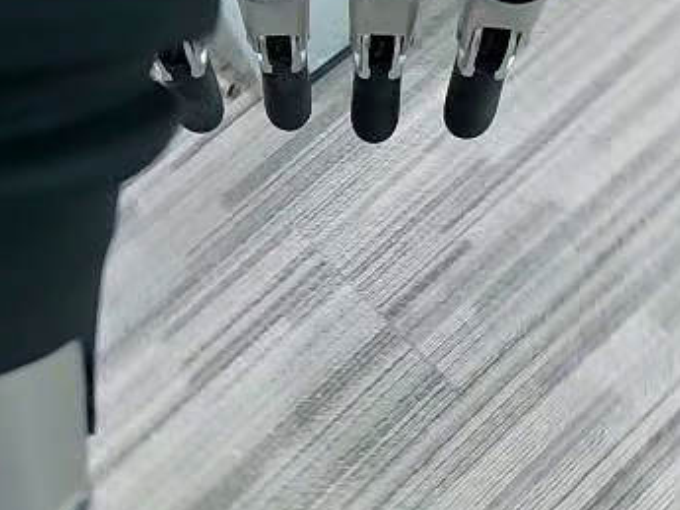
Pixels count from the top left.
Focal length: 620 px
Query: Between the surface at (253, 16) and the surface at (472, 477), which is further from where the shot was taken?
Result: That's the surface at (472, 477).
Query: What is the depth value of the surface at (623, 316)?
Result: Roughly 57 cm.
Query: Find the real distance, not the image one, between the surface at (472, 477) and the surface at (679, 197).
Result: Around 34 cm.
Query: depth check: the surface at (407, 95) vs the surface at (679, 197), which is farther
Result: My answer is the surface at (407, 95).
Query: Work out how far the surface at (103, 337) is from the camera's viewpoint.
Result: It's about 73 cm away.
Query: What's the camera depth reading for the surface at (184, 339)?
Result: Around 70 cm.
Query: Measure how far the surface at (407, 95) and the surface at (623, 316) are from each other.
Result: Around 36 cm.
